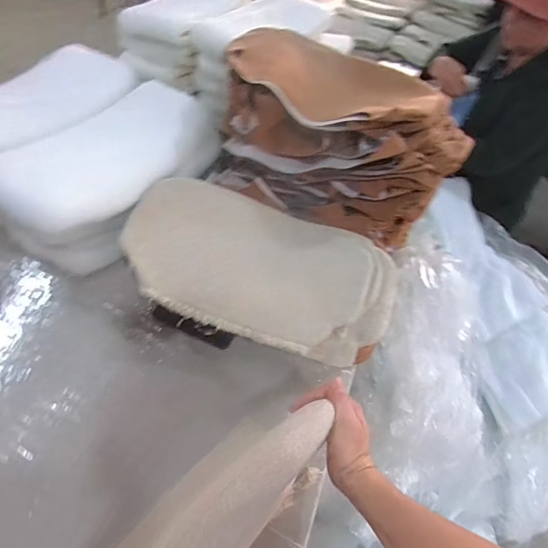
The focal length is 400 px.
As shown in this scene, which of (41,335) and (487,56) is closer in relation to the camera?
(41,335)

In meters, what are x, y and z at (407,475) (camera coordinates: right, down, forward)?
(0.275, 0.415, 0.817)

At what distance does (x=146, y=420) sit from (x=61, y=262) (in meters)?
0.391

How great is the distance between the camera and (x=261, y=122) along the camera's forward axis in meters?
0.795

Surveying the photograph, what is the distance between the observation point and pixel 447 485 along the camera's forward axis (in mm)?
859

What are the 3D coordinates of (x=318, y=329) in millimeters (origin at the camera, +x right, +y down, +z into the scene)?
(75, 94, 674)

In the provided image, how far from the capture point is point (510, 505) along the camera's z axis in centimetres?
90.2

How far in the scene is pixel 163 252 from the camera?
72.0cm

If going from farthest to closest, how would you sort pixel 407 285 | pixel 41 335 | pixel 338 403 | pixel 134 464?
1. pixel 407 285
2. pixel 41 335
3. pixel 134 464
4. pixel 338 403

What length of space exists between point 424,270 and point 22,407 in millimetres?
790

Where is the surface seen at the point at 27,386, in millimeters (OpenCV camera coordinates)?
(-401, 183, 648)

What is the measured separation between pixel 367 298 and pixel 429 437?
35.9 cm

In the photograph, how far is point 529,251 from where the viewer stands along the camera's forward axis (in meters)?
1.269

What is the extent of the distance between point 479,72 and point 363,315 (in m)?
1.048

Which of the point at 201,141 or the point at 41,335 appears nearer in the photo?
the point at 41,335

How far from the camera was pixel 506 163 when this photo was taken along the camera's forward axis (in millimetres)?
1453

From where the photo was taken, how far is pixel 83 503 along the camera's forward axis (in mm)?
565

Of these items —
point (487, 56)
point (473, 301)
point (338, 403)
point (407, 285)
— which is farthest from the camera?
point (487, 56)

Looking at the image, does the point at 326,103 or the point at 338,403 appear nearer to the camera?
the point at 338,403

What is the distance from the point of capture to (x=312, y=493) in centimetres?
60.7

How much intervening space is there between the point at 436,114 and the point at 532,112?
753mm

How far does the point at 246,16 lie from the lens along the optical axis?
103.7 cm

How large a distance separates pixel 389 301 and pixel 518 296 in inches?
26.20
